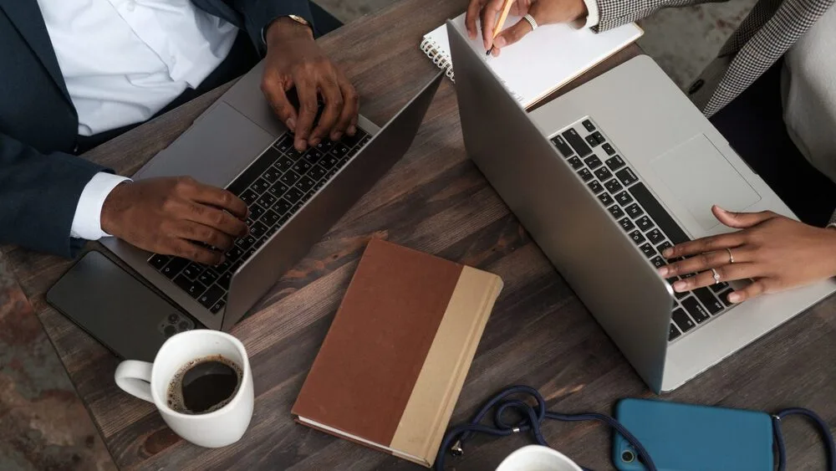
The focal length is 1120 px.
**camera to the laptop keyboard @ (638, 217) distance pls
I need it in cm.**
Seen from the camera, the laptop keyboard @ (638, 217) lies at a depth of 105.3cm.

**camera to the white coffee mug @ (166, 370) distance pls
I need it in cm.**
Seen from the camera, the white coffee mug @ (166, 370) lies at a depth of 95.1cm.

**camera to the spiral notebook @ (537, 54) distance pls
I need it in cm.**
Seen from the camera, the spiral notebook @ (537, 54) lies at a depth of 113.2cm.

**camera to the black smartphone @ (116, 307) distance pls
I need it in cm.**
Seen from the camera, the black smartphone @ (116, 307) lies at a depth of 104.2cm.

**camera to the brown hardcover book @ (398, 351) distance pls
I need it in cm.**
Seen from the camera, the brown hardcover book @ (398, 351) lies at a depth of 101.1cm.

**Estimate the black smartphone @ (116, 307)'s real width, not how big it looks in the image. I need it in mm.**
The real-world width of the black smartphone @ (116, 307) is close to 67mm.

